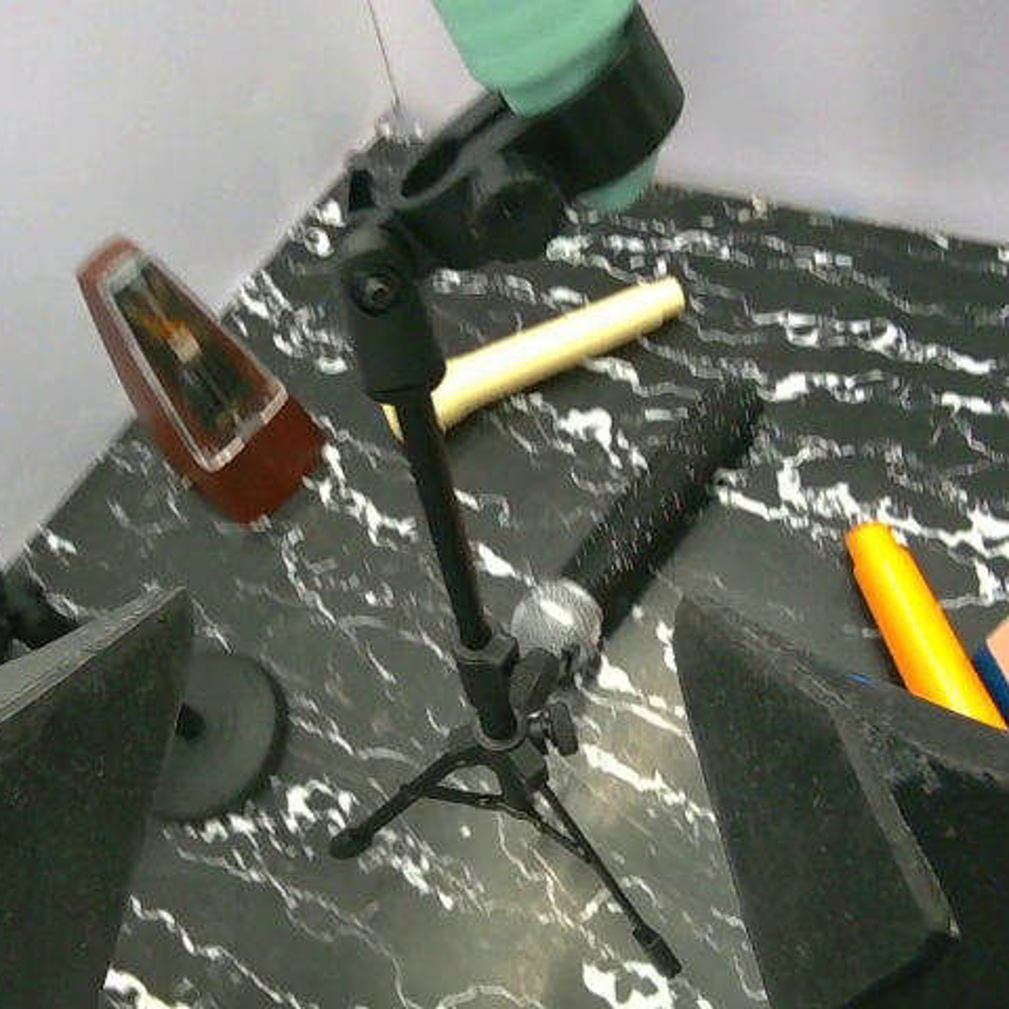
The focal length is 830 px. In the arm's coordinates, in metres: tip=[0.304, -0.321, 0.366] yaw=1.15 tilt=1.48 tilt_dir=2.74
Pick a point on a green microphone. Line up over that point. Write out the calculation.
Green microphone: pixel (534, 51)
Going straight down, the gripper lands at: (572, 912)
Gap right in the picture ≈ 0.030 m (as if seen from straight overhead; perspective puts the point's pixel left of the landing spot)
Gap up in the picture ≈ 0.069 m
Picture right, in the arm's axes = (cos(yaw), sin(yaw)) = (cos(1.15), sin(1.15)) = (0.408, 0.913)
Picture up, in the arm's axes = (-sin(yaw), cos(yaw)) = (-0.913, 0.408)
Move = gap right × picture right + gap up × picture up = 0.030 × (0.408, 0.913) + 0.069 × (-0.913, 0.408) = (-0.051, 0.056) m
New position = tip + move = (0.304, -0.321) + (-0.051, 0.056) = (0.253, -0.265) m
Length of the move = √((-0.051)² + 0.056²) = 0.076 m
Already lined up (within 0.02 m)? 0.076 ≥ 0.02, so no
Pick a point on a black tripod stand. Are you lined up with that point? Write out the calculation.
Black tripod stand: pixel (469, 204)
Going straight down, the gripper lands at: (572, 912)
Gap right in the picture ≈ 0.014 m (as if seen from straight overhead; perspective puts the point's pixel left of the landing spot)
Gap up in the picture ≈ 0.074 m
Picture right, in the arm's axes = (cos(yaw), sin(yaw)) = (cos(1.15), sin(1.15)) = (0.408, 0.913)
Picture up, in the arm's axes = (-sin(yaw), cos(yaw)) = (-0.913, 0.408)
Move = gap right × picture right + gap up × picture up = 0.014 × (0.408, 0.913) + 0.074 × (-0.913, 0.408) = (-0.062, 0.043) m
New position = tip + move = (0.304, -0.321) + (-0.062, 0.043) = (0.242, -0.278) m
Length of the move = √((-0.062)² + 0.043²) = 0.075 m
Lined up (within 0.02 m)? 0.075 ≥ 0.02, so no
